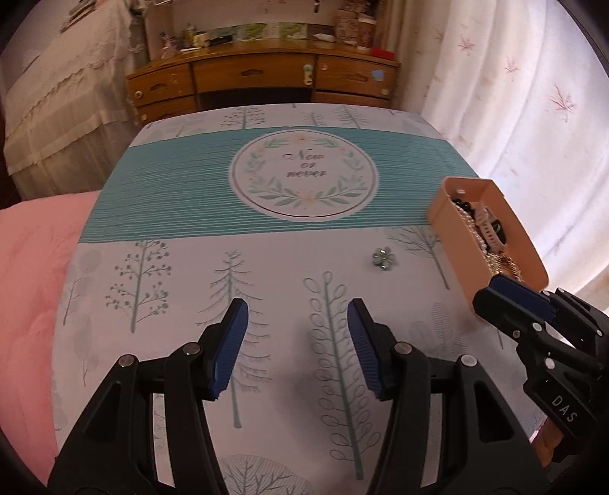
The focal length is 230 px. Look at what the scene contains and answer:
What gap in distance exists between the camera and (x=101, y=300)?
0.179 metres

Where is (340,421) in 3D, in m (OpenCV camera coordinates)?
(0.032, 0.140, 0.137)

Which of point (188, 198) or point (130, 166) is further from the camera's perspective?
point (130, 166)

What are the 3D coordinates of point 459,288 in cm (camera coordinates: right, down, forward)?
(17.5, 5.4, 20.5)

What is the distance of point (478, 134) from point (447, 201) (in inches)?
16.65

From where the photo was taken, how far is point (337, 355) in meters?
0.170

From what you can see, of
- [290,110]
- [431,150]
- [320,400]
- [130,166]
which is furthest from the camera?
[290,110]

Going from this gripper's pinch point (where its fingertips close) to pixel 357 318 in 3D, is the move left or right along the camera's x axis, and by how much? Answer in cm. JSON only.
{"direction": "right", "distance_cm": 2.9}

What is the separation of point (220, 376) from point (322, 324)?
0.125 meters

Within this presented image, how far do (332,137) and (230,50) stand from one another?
0.753 m

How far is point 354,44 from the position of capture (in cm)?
85.7

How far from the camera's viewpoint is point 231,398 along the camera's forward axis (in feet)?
0.476

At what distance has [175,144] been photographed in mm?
343

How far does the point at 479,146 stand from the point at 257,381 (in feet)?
2.233

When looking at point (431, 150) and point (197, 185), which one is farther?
point (431, 150)

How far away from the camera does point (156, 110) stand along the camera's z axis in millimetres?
809

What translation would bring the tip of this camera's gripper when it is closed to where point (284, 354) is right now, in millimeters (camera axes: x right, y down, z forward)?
(-11, 57, 39)

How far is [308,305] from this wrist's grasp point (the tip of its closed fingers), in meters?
0.069

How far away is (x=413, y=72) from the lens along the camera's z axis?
0.617 metres

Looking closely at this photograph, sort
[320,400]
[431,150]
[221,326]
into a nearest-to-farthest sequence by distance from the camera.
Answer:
1. [221,326]
2. [320,400]
3. [431,150]

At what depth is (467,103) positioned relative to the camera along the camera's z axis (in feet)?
1.394

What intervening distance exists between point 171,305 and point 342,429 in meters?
0.182

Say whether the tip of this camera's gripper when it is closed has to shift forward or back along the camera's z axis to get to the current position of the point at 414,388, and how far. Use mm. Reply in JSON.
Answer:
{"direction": "back", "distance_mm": 76}

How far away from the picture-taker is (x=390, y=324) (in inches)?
7.30

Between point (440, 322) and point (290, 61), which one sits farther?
point (290, 61)

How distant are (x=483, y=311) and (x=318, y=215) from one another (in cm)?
19.0

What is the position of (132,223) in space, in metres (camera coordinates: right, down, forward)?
(-0.209, -0.019, 0.240)
